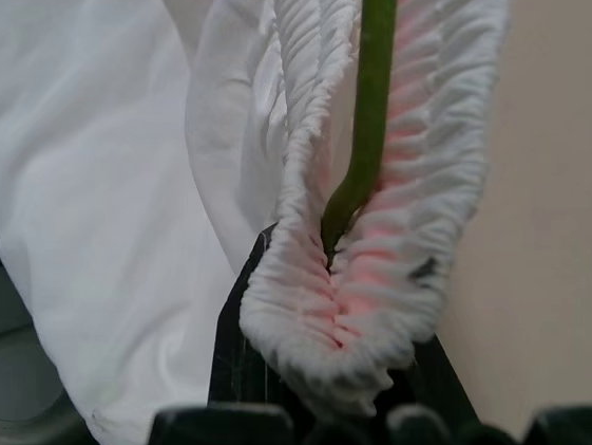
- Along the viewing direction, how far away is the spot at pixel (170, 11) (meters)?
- ~0.209 meters
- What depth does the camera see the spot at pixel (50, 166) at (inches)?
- ~7.7 inches
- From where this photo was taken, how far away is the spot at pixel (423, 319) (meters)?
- ~0.070 meters
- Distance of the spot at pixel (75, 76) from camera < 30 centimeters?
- Yes
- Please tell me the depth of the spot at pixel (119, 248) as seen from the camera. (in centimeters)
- ~18.8 centimeters
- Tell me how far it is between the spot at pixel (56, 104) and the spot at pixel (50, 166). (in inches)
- ~1.3 inches
